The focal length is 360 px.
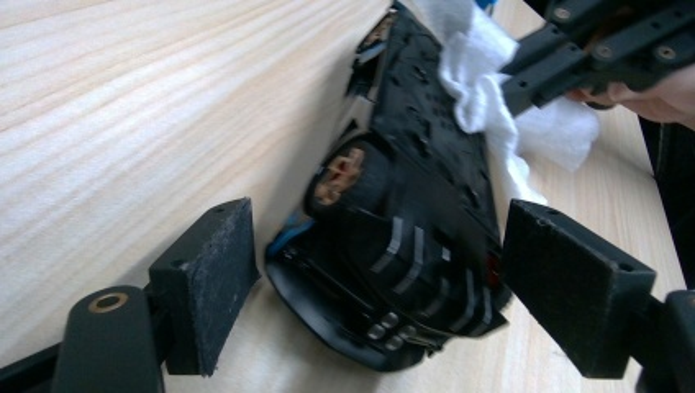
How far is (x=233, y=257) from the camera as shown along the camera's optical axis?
0.256ft

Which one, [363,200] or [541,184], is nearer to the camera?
[363,200]

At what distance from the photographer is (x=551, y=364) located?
0.479 ft

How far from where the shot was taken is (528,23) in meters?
0.36

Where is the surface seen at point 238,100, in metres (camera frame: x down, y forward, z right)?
(-0.037, 0.136, -0.042)

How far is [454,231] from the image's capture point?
8.9 centimetres

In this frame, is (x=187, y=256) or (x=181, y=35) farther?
(x=181, y=35)

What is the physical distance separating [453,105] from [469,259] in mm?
73

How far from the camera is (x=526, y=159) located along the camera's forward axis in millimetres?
221

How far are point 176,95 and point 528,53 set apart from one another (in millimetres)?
142

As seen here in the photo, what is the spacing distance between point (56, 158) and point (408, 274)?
99 mm

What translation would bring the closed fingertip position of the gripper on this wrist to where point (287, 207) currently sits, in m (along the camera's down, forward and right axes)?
(-0.004, 0.010, -0.030)

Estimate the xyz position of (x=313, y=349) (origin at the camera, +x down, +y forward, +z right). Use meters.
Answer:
(0.045, 0.104, -0.010)

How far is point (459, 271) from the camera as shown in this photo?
84mm

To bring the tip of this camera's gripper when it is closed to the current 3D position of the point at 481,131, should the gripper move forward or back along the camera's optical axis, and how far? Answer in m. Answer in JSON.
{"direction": "forward", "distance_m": 0.032}

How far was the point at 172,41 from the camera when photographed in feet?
0.44

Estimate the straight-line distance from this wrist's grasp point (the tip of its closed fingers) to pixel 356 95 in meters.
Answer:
0.04

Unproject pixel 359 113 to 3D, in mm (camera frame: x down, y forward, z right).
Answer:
(-24, 102, 3)

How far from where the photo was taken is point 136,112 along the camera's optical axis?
114mm

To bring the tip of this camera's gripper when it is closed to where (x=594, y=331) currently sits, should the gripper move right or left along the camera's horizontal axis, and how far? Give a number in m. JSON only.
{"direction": "right", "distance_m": 0.036}

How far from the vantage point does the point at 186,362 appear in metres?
0.06

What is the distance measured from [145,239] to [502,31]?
6.01 inches

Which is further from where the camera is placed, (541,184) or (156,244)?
(541,184)

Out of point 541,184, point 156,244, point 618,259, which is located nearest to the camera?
point 618,259

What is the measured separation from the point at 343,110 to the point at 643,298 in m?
0.10

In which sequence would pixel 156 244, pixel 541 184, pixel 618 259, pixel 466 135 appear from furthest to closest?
1. pixel 541 184
2. pixel 466 135
3. pixel 156 244
4. pixel 618 259

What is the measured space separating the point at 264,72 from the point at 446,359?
132 mm
